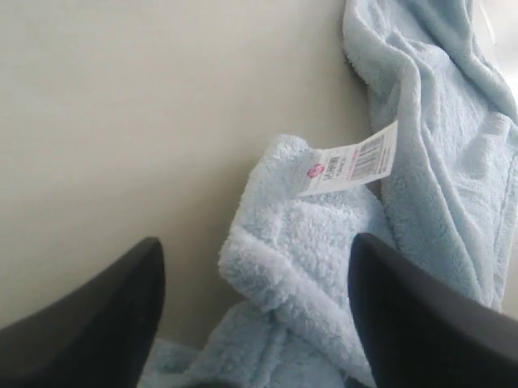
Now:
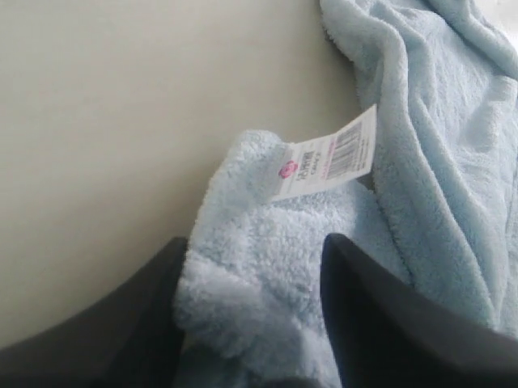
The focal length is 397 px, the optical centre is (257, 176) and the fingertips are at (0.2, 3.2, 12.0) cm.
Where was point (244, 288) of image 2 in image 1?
[280, 258]
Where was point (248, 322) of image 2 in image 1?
[284, 282]
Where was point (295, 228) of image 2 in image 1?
[320, 217]
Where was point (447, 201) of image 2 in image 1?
[450, 214]
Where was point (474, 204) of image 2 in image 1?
[469, 223]
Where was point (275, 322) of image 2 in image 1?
[305, 287]
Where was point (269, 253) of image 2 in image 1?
[299, 234]
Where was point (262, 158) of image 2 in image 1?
[294, 159]
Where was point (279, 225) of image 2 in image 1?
[307, 214]
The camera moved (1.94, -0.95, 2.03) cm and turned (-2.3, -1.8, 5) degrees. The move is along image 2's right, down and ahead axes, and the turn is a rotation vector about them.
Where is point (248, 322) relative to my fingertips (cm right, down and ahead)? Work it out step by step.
Match in image 1: (284, 282)
Lens distortion: small
Without the rotation = (284, 282) rotated by (2.3, 1.8, -5) degrees = (305, 262)
Parallax in y = 262 - 322 = -60 px
Pixels from centre = 262 - 176 = 86 px
Depth = (focal length × move down - pixels from centre × move ahead) / parallax = (397 × (-0.95) - 86 × 2.03) / (-60) = (-377.15 - 174.58) / (-60) = -551.73 / (-60) = 9.2 cm
Right of the camera = (x - centre x) × depth / focal length = (248 - 257) × 9.2 / 397 = -0.2 cm
Down from the camera = (y - centre y) × depth / focal length = (322 - 176) × 9.2 / 397 = 3.4 cm
From the fingertips = (right, down, depth) - fingertips = (-0.2, 3.4, 9.2) - (0.2, 3.2, 12.0) = (-0.4, 0.2, -2.8) cm
Between the fingers? maybe
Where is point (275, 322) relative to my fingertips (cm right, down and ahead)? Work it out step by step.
Match in image 1: (305, 287)
Lens distortion: small
Without the rotation = (305, 287) rotated by (2.3, 1.8, -5) degrees = (326, 265)
Parallax in y = 265 - 322 = -57 px
Pixels from centre = 265 - 176 = 89 px
Depth = (focal length × move down - pixels from centre × move ahead) / parallax = (397 × (-0.95) - 89 × 2.03) / (-57) = (-377.15 - 180.67) / (-57) = -557.82 / (-57) = 9.8 cm
Right of the camera = (x - centre x) × depth / focal length = (275 - 257) × 9.8 / 397 = 0.4 cm
Down from the camera = (y - centre y) × depth / focal length = (322 - 176) × 9.8 / 397 = 3.6 cm
From the fingertips = (right, down, depth) - fingertips = (0.4, 3.6, 9.8) - (0.2, 3.2, 12.0) = (0.2, 0.4, -2.2) cm
Between the fingers? yes
